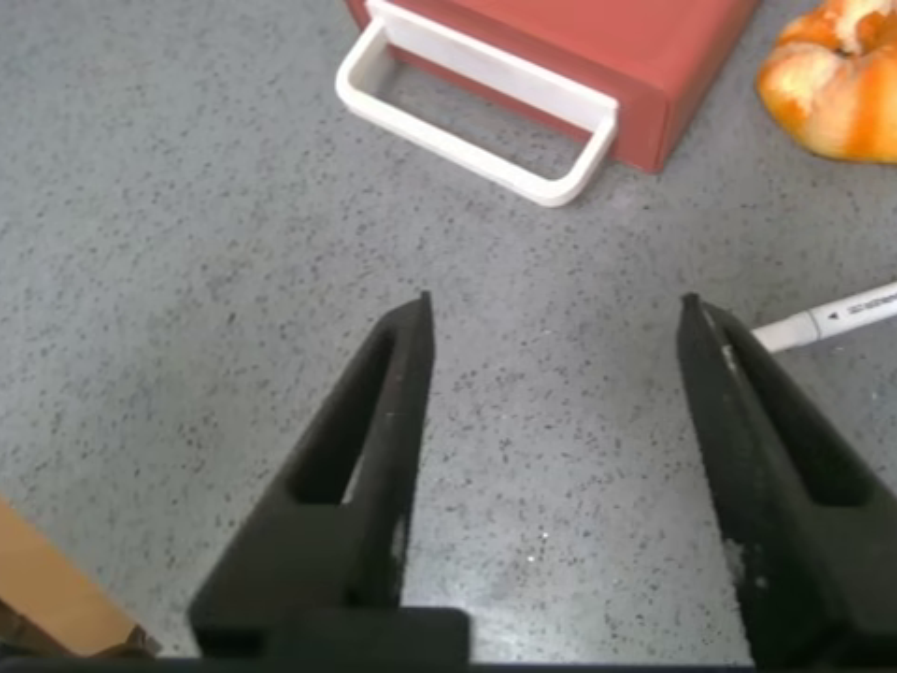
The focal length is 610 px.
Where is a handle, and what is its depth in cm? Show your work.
Pixel: (490, 66)
Opposite edges: (451, 159), (501, 50)
Apparent size = sqrt((501 - 451)^2 + (159 - 50)^2) = 120 px
Actual size ≈ 5.8 cm
Distance from the camera = focal length * actual size / apparent size = 610 * 5.8 / 120 = 29.5 cm
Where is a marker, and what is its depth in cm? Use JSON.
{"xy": [847, 315], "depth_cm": 29.1}
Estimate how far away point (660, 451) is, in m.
0.302
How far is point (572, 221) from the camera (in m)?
0.335
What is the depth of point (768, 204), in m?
0.323
